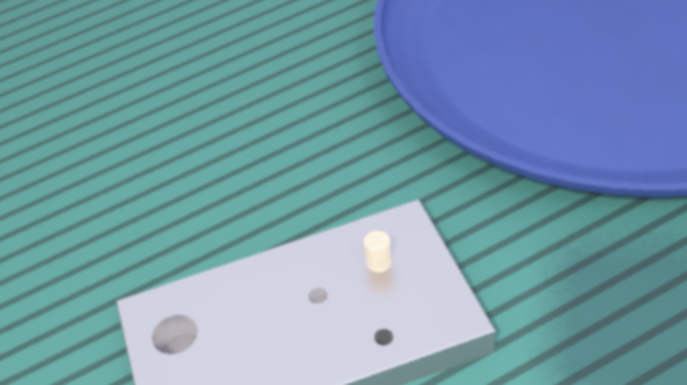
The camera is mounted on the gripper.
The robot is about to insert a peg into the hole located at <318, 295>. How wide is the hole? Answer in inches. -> About 0.3 inches
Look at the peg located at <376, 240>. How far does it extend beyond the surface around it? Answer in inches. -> About 0.6 inches
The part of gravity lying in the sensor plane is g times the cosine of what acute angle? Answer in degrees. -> About 47 degrees
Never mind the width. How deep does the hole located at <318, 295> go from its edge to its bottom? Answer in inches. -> About 0.2 inches
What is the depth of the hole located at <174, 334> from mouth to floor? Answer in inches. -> About 0.6 inches
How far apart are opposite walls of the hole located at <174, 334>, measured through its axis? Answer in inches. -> About 0.8 inches
